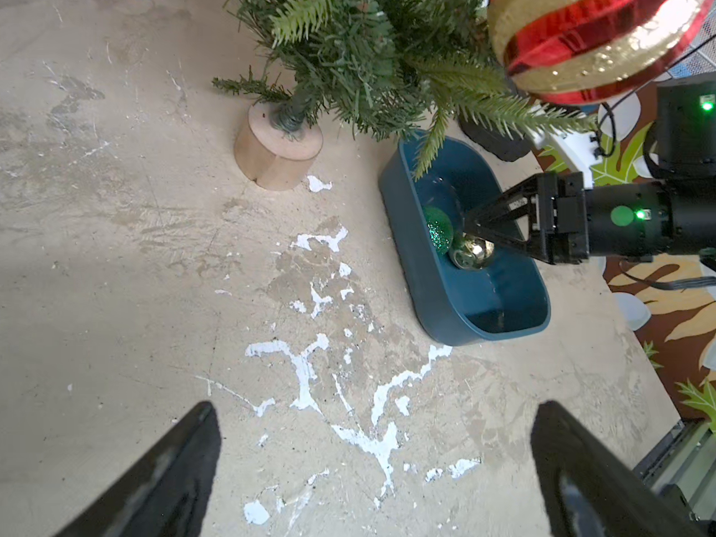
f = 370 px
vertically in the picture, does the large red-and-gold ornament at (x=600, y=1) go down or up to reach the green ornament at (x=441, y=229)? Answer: down
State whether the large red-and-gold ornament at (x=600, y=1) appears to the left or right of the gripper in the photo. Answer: right
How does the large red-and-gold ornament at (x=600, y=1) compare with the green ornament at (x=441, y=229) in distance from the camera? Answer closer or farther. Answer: closer
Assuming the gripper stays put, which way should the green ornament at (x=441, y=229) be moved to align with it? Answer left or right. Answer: left
